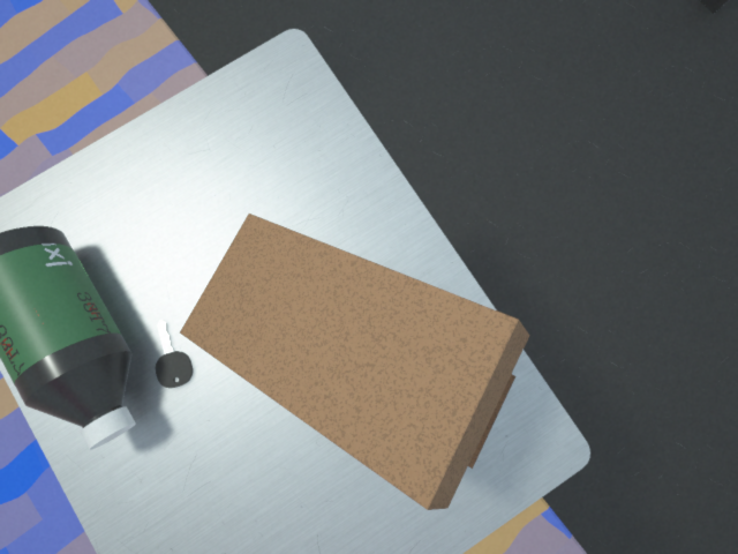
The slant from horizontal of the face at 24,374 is 22°.
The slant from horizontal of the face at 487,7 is 0°.
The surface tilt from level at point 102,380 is 58°.
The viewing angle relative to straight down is 9°.
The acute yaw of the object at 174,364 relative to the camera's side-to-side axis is 72°.
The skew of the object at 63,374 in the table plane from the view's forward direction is 33°.
